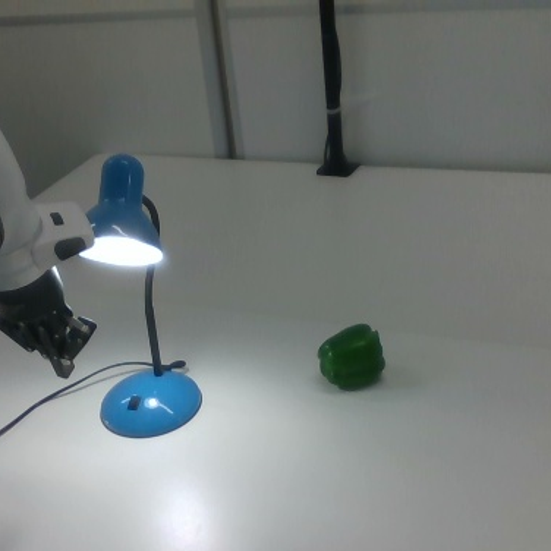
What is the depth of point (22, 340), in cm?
102.2
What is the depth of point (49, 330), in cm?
98.0
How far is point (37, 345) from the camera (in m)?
1.006
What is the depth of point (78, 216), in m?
0.917
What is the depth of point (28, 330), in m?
0.987
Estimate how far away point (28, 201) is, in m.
0.876
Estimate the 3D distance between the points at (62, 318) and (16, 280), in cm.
8.5
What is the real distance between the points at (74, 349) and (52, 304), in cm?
7.0
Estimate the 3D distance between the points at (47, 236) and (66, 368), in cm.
20.6
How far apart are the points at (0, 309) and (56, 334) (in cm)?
7.2
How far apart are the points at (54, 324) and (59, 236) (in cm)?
11.8
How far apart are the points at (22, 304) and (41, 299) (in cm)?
2.0
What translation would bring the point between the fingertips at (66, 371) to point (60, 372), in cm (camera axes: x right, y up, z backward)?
-0.4, -0.1, 1.6
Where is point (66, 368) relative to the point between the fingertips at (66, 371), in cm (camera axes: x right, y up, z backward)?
0.4, 0.4, 2.0
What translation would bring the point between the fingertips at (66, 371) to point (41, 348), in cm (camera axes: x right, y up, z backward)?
-2.0, 2.8, 4.6
